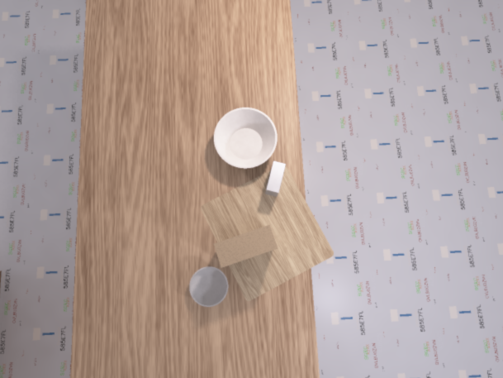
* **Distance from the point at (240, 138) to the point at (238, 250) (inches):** 12.3
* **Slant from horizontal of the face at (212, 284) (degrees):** 0
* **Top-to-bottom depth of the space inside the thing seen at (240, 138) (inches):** 1.9
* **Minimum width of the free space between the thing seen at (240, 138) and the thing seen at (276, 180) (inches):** 0.5
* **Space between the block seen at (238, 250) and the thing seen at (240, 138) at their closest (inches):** 5.9
